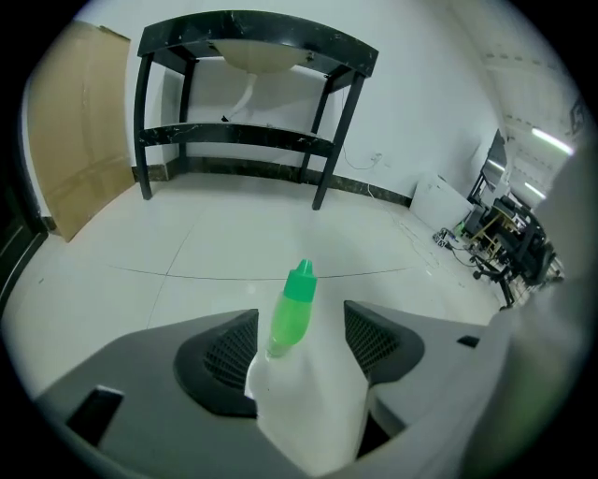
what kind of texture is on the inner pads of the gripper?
they have a fine grid of small raised bumps or crosshatching.
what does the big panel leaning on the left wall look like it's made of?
cardboard or thin wood
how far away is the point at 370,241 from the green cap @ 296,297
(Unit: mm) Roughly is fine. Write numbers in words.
six hundred twenty-two millimetres
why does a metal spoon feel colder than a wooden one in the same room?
metal conducts heat away from your hand faster than wood does.
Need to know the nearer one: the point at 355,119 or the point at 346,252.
the point at 346,252
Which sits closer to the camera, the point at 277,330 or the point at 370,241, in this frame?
the point at 277,330
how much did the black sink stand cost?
i can't tell its price from a photo.
